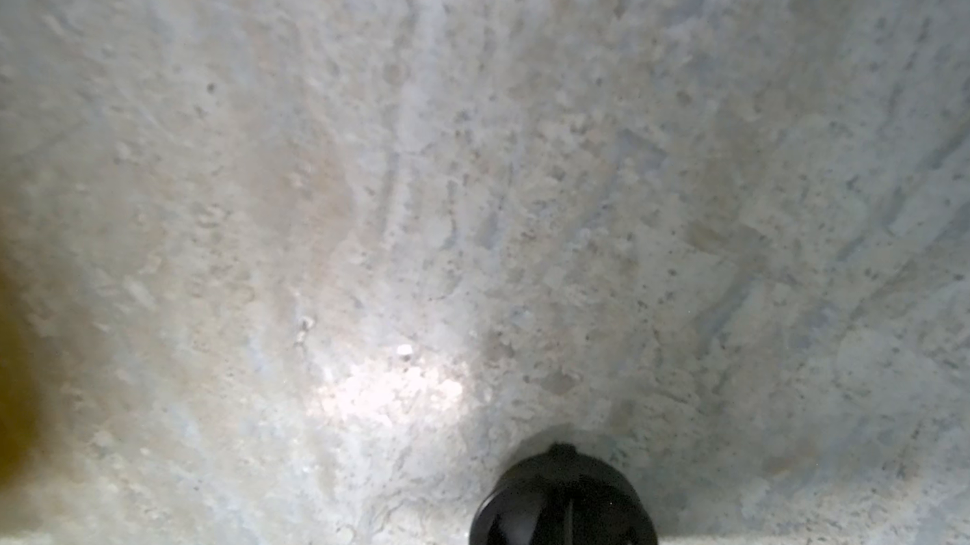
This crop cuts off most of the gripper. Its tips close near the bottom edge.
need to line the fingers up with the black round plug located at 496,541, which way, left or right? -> left
